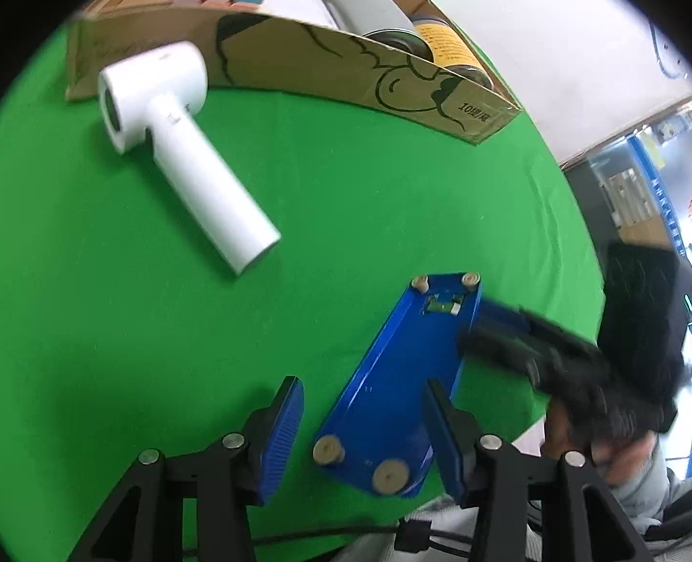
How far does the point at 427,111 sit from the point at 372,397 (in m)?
0.267

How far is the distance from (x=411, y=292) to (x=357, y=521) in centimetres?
16.1

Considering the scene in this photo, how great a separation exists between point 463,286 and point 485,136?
236mm

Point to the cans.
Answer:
(444, 45)

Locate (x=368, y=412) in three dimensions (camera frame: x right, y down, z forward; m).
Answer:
(0.012, 0.071, 0.150)

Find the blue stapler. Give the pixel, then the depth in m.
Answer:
(398,382), 0.158 m

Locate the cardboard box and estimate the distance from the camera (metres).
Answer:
[311, 64], 0.178 metres

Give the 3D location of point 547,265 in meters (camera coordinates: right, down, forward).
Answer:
(0.264, -0.025, 0.327)

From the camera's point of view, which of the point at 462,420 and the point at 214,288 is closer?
the point at 462,420

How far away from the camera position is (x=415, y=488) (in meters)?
0.103

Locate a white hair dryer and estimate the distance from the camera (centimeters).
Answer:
(176, 141), 12.8 centimeters

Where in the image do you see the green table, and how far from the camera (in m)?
(118,334), 0.116 m

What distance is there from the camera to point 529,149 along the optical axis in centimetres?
44.1

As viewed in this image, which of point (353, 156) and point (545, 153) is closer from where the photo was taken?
point (353, 156)

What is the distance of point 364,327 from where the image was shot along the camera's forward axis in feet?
0.599

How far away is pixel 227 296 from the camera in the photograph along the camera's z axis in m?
0.149

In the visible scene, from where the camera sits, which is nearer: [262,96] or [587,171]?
[262,96]

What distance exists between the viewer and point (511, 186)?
34.1 cm

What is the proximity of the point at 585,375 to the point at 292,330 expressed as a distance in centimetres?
17.1

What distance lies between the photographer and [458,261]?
0.242 metres

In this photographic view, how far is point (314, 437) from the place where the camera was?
5.86 inches

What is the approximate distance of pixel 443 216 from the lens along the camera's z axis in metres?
0.249
